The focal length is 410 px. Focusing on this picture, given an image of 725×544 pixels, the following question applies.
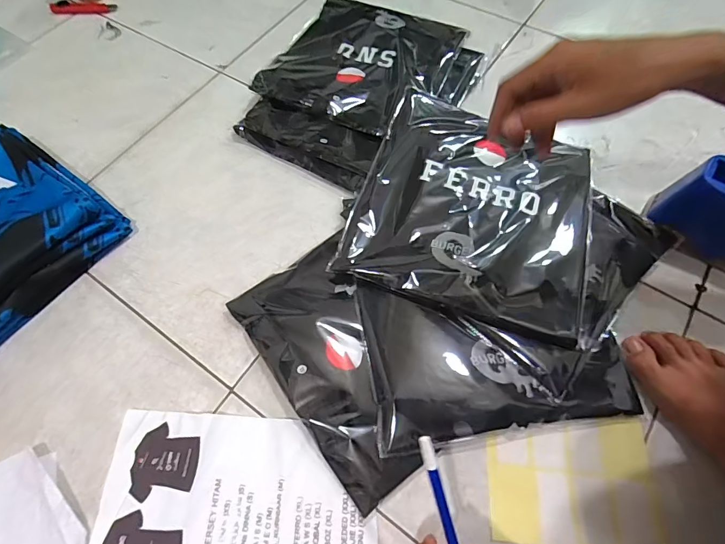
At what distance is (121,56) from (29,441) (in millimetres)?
676

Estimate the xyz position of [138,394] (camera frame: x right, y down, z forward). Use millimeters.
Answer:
(-264, 143, 471)

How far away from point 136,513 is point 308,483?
17.4 cm

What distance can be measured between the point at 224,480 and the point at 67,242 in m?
0.350

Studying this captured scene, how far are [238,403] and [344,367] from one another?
0.425 feet

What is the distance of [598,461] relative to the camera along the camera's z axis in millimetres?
438

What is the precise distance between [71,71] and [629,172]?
965 millimetres

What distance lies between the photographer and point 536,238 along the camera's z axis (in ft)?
1.714

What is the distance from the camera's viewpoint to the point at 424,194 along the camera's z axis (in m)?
0.545

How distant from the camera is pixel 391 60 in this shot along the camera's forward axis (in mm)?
663

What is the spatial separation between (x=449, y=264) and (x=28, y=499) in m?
0.518

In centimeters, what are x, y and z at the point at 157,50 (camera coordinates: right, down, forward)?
(-39.6, -42.8, 75.4)

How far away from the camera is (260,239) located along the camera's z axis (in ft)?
1.841

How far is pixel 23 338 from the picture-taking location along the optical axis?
501mm

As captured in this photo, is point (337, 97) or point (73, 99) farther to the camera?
point (73, 99)

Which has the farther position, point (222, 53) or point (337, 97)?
point (222, 53)

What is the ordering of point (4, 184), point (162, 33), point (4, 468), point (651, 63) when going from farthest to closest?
point (162, 33), point (4, 184), point (4, 468), point (651, 63)

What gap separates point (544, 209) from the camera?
1.788 feet

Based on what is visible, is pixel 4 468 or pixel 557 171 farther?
pixel 557 171

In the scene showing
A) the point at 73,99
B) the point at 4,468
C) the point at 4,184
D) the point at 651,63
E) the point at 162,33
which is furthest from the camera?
the point at 162,33

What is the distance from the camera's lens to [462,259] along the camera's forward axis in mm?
495

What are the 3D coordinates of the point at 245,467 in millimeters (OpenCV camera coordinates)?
(-126, 207, 435)

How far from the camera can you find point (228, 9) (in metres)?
0.776
